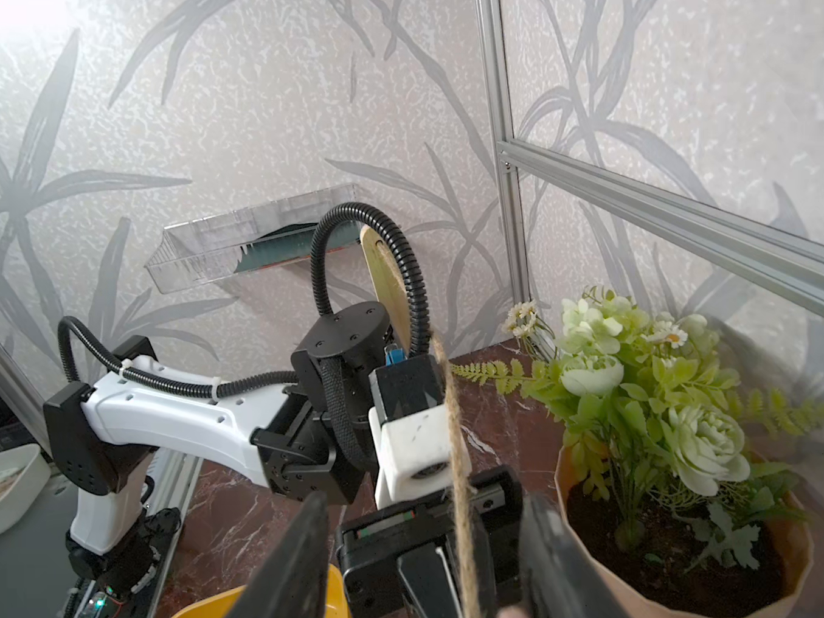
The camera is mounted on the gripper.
Aiming the tool tip at the flower pot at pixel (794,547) without moving forward requires 12 inches to the right and 10 inches down.
